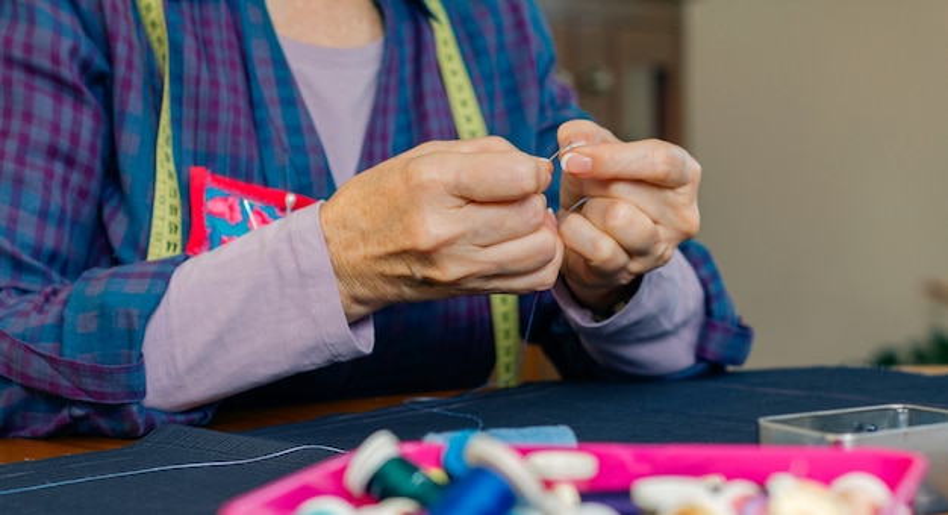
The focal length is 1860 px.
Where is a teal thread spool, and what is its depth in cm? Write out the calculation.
Position in the image: (388, 473)
Endpoints: (353, 458), (439, 496)
Size in pixels = sqrt((439 - 353)^2 + (496 - 458)^2) = 94 px
Actual size ≈ 4.0 cm
Depth = focal length * actual size / size in pixels = 1860 * 4.0 / 94 = 79.1 cm
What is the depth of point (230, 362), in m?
1.15
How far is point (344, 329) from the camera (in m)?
1.13
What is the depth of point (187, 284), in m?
1.15
